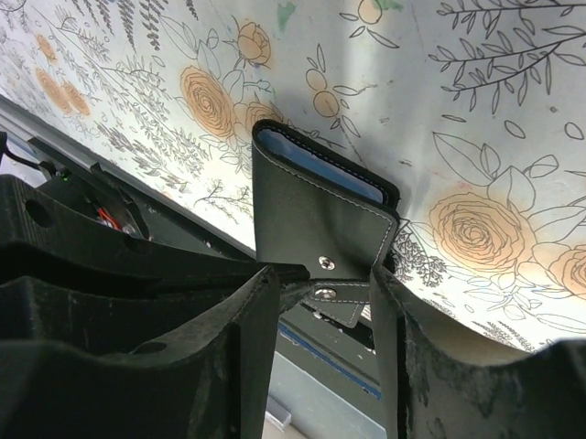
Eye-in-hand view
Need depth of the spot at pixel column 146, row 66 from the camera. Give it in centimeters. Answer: About 22.7 centimeters.
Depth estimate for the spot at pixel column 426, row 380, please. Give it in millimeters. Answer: About 60 millimeters.
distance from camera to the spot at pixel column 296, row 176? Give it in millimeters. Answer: About 168 millimeters.
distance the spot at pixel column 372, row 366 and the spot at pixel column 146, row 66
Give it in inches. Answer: About 9.5 inches.
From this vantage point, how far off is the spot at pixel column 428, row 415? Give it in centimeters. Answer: About 6.0 centimeters.
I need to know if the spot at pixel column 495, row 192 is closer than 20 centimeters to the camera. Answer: Yes.
